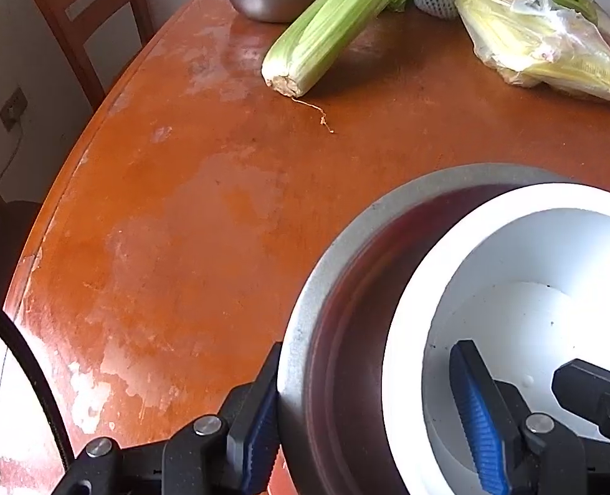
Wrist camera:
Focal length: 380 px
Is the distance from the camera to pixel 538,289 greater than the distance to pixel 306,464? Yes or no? yes
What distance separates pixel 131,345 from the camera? 7.4 in
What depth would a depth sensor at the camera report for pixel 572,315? 4.5 in
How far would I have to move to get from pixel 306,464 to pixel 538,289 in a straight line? 4.0 in
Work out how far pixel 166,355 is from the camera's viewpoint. 7.3 in
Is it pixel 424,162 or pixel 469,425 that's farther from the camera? pixel 424,162
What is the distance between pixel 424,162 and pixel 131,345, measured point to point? 8.7 in
